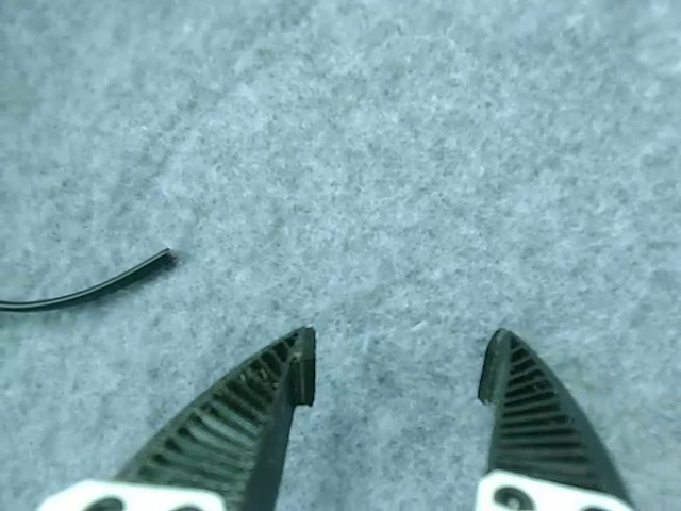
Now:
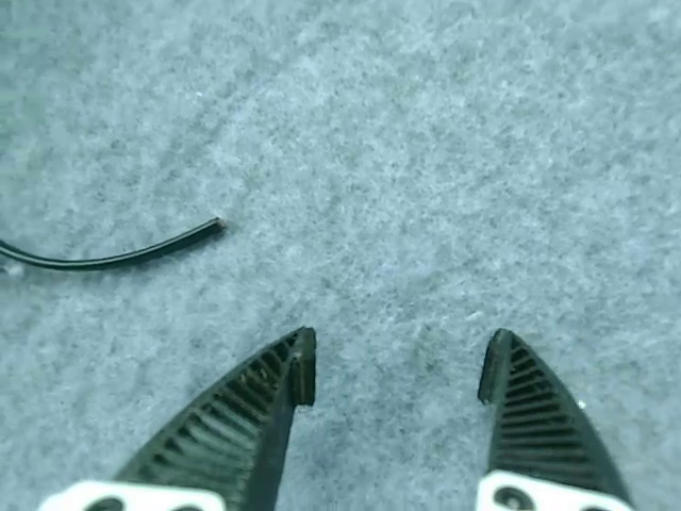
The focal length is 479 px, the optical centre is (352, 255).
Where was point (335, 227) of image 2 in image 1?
[281, 249]
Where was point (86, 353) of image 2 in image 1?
[50, 392]
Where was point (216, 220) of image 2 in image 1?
[166, 251]
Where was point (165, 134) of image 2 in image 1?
[114, 169]
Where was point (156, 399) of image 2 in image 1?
[120, 432]
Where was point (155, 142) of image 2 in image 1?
[105, 177]
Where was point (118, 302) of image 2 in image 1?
[77, 339]
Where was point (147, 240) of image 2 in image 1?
[102, 274]
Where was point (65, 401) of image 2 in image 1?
[33, 441]
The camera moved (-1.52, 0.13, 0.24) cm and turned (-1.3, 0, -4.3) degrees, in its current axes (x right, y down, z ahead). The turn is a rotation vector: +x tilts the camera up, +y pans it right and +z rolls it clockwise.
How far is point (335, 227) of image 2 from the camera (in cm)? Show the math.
In image 1: (281, 249)
Lens distortion: small
Corrected for the turn = (281, 249) rotated by (1.3, 0, 4.3) degrees = (282, 233)
Parallax in x = 282 − 335 = -53 px
Pixels from centre = 282 − 352 = -70 px
Depth = (focal length × move right − pixels from centre × move ahead) / parallax = (479 × (-1.52) − (-70) × 0.24) / (-53) = (-728.08 − (-16.8)) / (-53) = -711.28 / (-53) = 13.4 cm
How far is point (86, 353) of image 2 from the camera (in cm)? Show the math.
In image 1: (50, 392)
Lens distortion: small
Corrected for the turn = (50, 392) rotated by (1.3, 0, 4.3) degrees = (43, 357)
Parallax in x = 43 − 86 = -43 px
Pixels from centre = 43 − 352 = -309 px
Depth = (focal length × move right − pixels from centre × move ahead) / parallax = (479 × (-1.52) − (-309) × 0.24) / (-43) = (-728.08 − (-74.16)) / (-43) = -653.92 / (-43) = 15.2 cm
